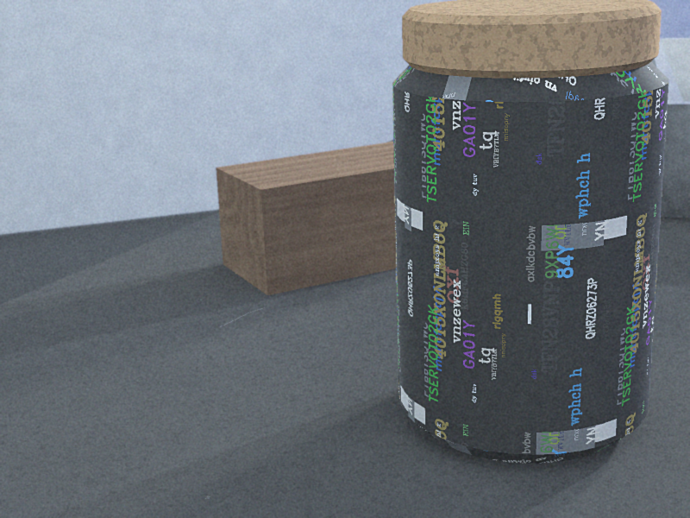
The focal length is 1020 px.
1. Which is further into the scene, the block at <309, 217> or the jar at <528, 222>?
The block
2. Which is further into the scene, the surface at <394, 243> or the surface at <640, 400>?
The surface at <394, 243>
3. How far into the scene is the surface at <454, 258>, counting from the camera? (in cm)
~26.5 cm
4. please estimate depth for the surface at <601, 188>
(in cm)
~25.3 cm
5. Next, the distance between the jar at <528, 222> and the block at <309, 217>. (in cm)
~17.5 cm
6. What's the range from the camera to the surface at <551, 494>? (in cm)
~26.6 cm
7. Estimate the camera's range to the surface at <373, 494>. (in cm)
~26.9 cm
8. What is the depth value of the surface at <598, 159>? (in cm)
~25.0 cm
